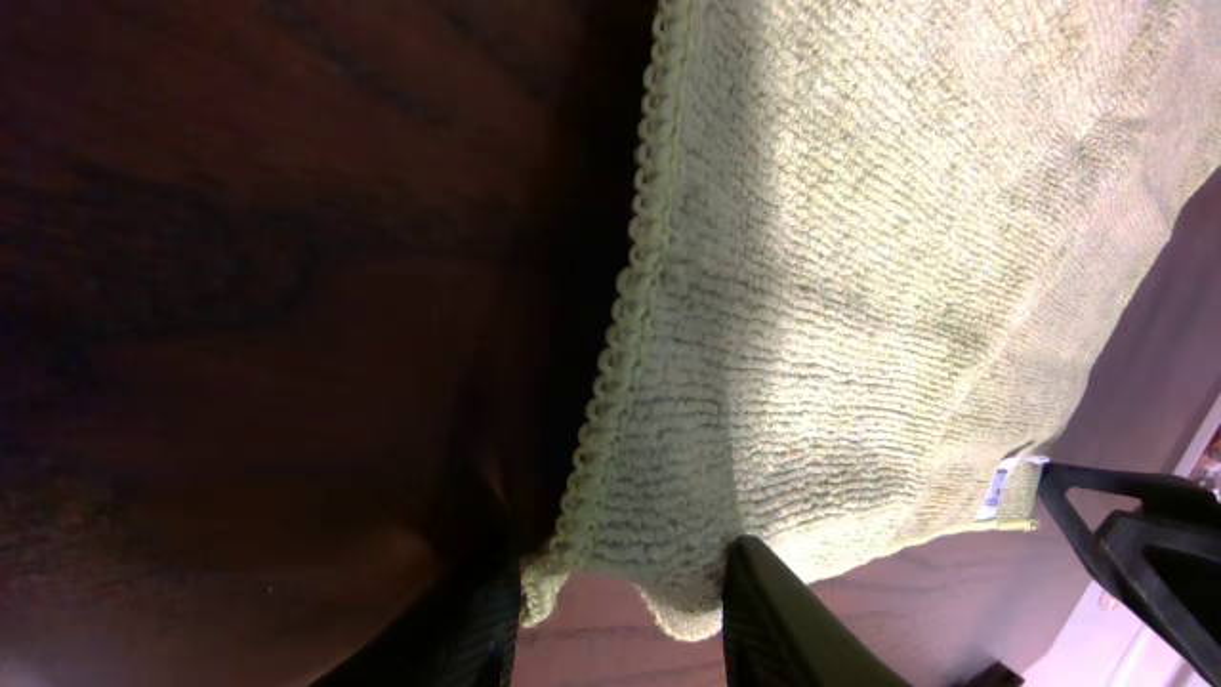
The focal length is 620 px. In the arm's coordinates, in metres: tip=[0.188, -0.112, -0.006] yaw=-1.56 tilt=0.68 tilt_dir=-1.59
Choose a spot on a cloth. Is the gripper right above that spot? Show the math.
Cloth: pixel (926, 161)
Going straight down, the gripper lands at: (609, 563)
Error right in the picture ≈ 0.084 m
Error up in the picture ≈ 0.050 m
Picture right, in the arm's axes = (cos(yaw), sin(yaw)) = (cos(-1.56), sin(-1.56)) = (0.011, -1.000)
Picture up, in the arm's axes = (-sin(yaw), cos(yaw)) = (1.000, 0.011)
Move = error right × picture right + error up × picture up = 0.084 × (0.011, -1.000) + 0.050 × (1.000, 0.011) = (0.051, -0.083) m
Target = tip + move = (0.188, -0.112) + (0.051, -0.083) = (0.239, -0.195) m
Length of the move = √(0.051² + (-0.083)²) = 0.097 m
Lined up (within 0.02 m)? 0.097 ≥ 0.02, so no
